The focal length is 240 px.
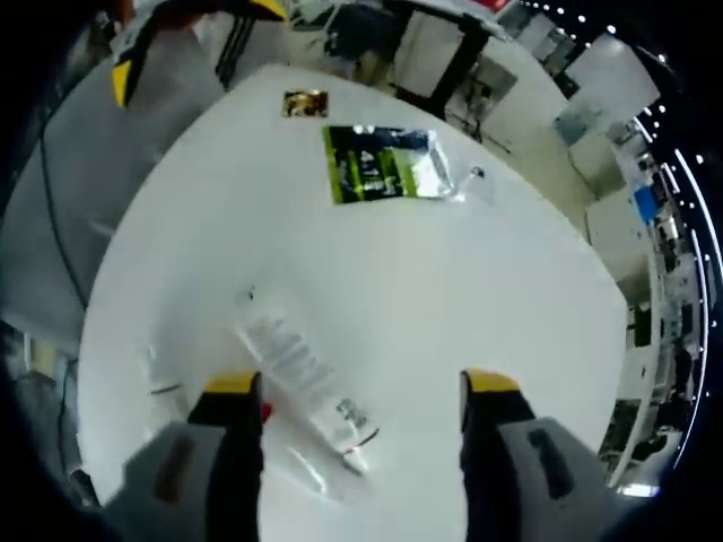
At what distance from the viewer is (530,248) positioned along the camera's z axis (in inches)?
10.96

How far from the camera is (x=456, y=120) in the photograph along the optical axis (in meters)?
1.421

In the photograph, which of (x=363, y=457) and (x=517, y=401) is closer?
(x=517, y=401)

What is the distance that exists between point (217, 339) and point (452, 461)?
0.891 ft

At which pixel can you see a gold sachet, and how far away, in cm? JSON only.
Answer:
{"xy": [306, 103], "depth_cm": 25.3}

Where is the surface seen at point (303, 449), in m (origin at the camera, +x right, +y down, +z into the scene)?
(-0.052, 0.161, 0.161)

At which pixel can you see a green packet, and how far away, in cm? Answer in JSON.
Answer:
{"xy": [384, 165], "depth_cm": 24.8}

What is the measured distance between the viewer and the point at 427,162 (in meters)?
0.265

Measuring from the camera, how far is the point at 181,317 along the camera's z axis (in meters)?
0.165

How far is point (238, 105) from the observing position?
0.767 feet

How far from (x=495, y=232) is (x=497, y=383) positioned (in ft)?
0.772

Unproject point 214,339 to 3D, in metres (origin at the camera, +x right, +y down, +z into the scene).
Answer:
(-0.128, 0.061, 0.169)

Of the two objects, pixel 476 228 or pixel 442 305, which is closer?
pixel 442 305

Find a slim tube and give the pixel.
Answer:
(165, 382)

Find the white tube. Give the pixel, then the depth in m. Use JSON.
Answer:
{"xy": [299, 376], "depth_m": 0.162}

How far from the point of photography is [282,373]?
0.528 ft

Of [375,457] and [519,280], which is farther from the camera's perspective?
[519,280]

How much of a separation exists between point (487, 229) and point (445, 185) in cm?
7.6

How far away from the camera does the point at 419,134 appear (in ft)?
0.912

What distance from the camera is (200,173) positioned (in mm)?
201

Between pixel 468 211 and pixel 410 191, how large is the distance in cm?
7.9
